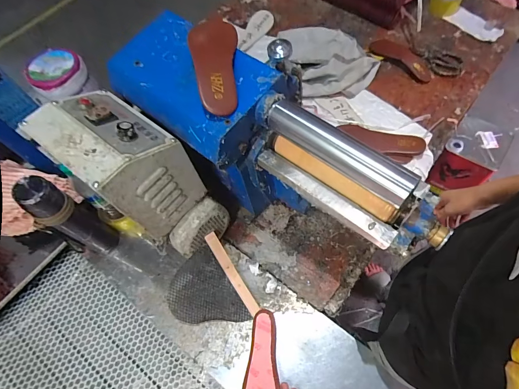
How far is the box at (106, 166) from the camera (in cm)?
53.6
